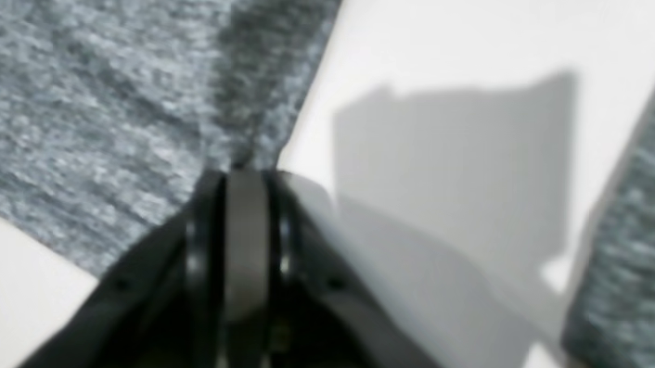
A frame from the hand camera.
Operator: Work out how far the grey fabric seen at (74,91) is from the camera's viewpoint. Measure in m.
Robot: The grey fabric seen at (74,91) sits about 0.141 metres away.
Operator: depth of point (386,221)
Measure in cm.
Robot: Maybe 10.8 centimetres.
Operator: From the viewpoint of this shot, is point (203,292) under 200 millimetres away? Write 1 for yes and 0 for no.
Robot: 1
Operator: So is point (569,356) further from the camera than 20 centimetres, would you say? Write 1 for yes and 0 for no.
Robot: 0
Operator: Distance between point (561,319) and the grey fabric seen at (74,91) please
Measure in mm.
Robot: ~134 millimetres
